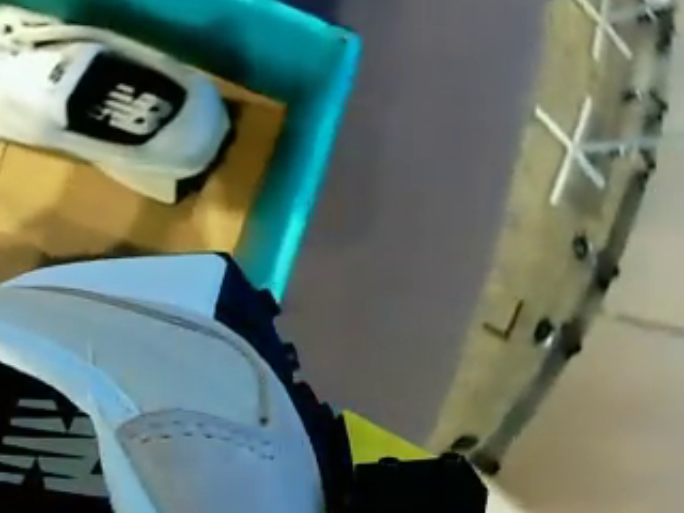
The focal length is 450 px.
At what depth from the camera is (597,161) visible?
4.955 ft

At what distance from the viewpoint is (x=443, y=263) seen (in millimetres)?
421

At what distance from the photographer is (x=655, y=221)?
138.0 centimetres

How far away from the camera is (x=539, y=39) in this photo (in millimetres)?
444

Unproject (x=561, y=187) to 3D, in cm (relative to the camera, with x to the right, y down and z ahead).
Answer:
(77.2, -23.6, 144.3)

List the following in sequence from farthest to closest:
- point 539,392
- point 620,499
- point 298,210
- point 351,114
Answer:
point 539,392
point 620,499
point 351,114
point 298,210

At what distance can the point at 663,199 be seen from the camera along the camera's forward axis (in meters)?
1.382

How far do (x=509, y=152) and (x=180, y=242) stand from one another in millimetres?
330

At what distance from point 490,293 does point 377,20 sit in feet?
3.766

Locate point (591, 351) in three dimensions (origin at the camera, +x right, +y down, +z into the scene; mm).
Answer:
(861, 329, 1367)

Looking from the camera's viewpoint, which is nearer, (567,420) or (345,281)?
(345,281)

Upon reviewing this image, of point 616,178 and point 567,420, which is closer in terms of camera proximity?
point 567,420

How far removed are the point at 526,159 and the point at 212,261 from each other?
1.456 metres

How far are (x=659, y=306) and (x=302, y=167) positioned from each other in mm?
1444

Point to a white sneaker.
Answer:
(163, 360)

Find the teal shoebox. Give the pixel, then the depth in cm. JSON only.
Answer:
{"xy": [306, 144], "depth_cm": 24.2}

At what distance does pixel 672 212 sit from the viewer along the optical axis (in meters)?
1.319

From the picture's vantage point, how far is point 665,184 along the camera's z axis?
140.3 centimetres

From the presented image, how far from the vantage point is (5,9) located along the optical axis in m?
0.226
